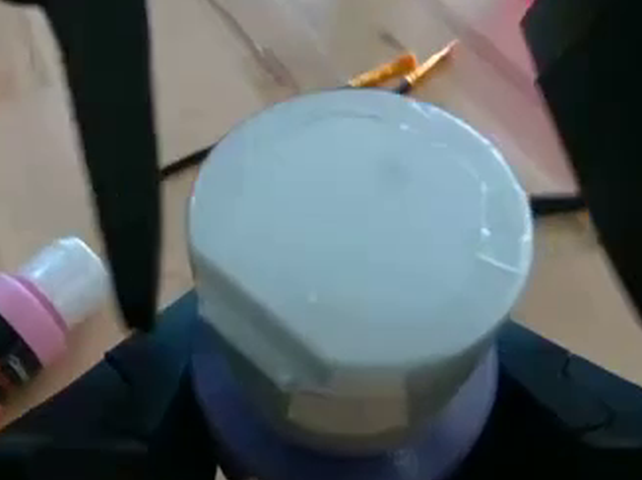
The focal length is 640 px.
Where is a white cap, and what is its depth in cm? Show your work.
Pixel: (65, 272)
Edge pixels: (44, 251), (98, 307)
Span in the image = √((98 − 44)² + (307 − 251)²) = 78 px
Physical span ≈ 2.7 cm
Depth = focal length × physical span ÷ span in the image = 640 × 2.7 ÷ 78 = 22.2 cm
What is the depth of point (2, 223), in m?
0.260
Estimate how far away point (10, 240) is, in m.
0.255
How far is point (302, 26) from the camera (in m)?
0.353
